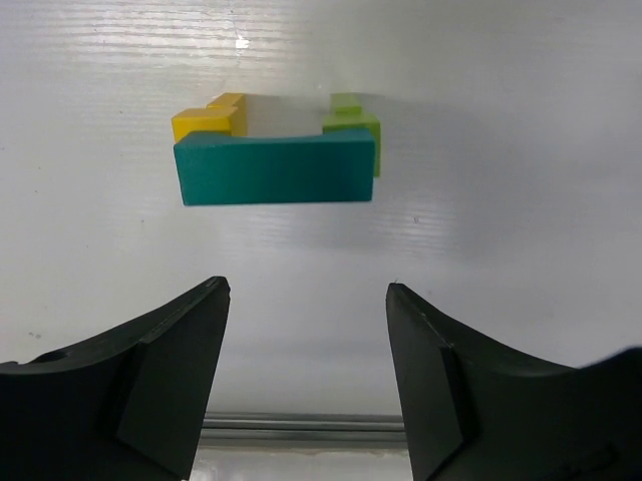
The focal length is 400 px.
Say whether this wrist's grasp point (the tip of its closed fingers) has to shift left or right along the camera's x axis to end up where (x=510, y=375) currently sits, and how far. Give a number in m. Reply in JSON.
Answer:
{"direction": "right", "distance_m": 0.033}

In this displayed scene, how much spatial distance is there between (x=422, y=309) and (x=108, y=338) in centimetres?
8.0

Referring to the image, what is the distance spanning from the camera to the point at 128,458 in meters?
0.08

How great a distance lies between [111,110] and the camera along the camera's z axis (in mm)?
232

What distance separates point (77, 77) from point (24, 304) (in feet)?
0.59

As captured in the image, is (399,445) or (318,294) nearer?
(318,294)

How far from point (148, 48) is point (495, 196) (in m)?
0.23

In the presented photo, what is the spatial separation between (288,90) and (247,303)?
0.15 metres

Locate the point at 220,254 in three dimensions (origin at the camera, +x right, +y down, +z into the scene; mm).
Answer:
(-71, 7, 278)

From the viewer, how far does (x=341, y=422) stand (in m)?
0.36

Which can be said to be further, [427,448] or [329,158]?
[329,158]

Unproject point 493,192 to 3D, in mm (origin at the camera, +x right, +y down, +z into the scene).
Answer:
(114, -34, 260)

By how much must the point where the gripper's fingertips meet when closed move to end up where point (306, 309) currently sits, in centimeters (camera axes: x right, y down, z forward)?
(-0.5, 3.3, 15.2)

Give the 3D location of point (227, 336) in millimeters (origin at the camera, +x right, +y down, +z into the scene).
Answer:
(-74, 73, 312)

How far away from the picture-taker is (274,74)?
22.5cm

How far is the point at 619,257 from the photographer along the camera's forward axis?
0.933 feet

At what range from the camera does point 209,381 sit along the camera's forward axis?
12.8 cm

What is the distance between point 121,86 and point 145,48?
0.03 m

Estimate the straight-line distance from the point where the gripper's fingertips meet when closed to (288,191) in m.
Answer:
0.04

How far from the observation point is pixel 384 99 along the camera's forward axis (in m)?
0.23

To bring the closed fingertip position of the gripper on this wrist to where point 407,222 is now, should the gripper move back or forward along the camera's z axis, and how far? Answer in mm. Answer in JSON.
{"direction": "forward", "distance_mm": 120}

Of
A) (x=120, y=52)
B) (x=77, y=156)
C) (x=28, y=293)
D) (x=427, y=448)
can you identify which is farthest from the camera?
(x=28, y=293)

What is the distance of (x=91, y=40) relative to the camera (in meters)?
0.21

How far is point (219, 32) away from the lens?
21.4 centimetres

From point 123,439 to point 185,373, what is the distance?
32 mm

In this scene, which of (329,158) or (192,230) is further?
(192,230)

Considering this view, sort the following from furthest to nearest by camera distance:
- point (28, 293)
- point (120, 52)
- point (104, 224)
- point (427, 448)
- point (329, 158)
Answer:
point (28, 293) > point (104, 224) > point (120, 52) > point (329, 158) > point (427, 448)
